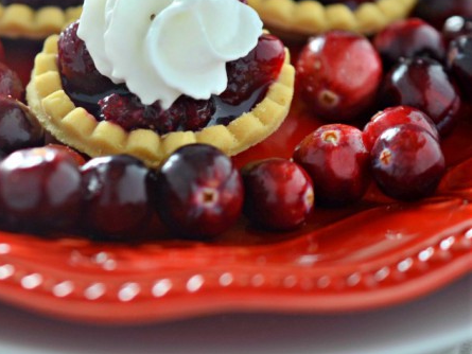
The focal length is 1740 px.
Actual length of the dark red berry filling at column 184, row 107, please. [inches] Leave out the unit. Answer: 1.6
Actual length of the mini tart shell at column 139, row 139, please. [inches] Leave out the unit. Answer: 1.9
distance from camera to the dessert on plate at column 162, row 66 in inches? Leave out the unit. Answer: 12.9
